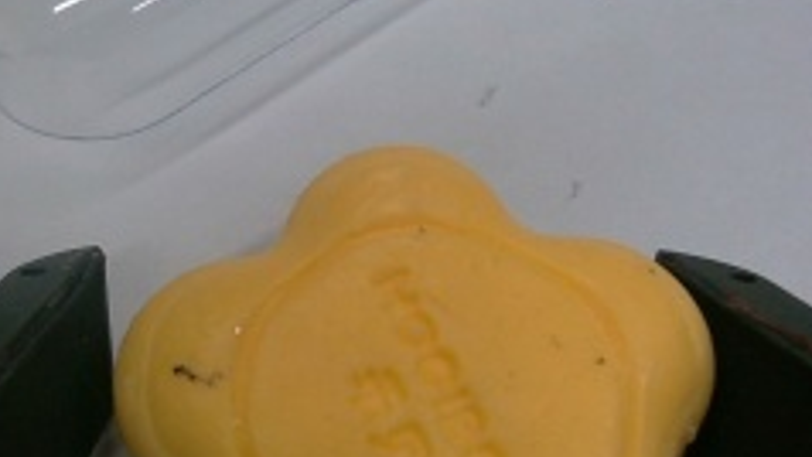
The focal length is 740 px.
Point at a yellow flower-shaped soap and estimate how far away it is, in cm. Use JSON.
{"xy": [417, 383], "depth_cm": 6.3}
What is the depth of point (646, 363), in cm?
6.5
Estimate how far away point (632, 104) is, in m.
0.128
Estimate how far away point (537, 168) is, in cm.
12.2
